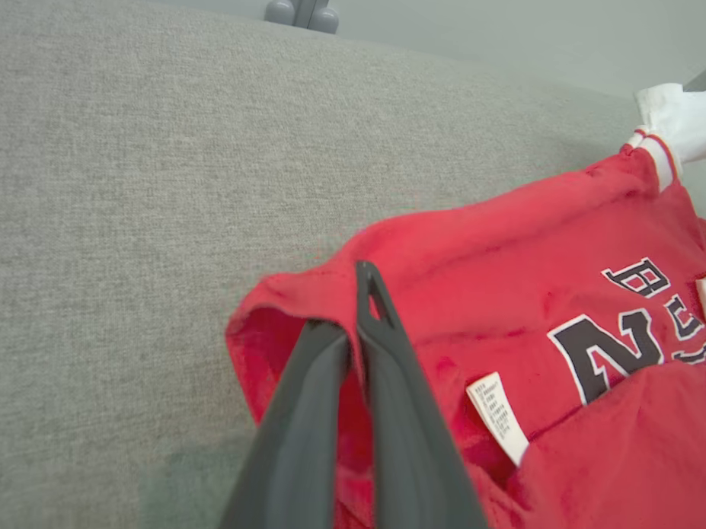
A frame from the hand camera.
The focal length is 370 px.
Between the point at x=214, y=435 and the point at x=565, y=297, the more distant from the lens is the point at x=565, y=297.
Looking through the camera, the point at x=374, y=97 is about 0.24 m away.
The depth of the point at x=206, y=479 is 0.12 m.
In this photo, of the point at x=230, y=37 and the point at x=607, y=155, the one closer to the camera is the point at x=230, y=37.
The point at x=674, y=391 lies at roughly 0.20 m from the camera.
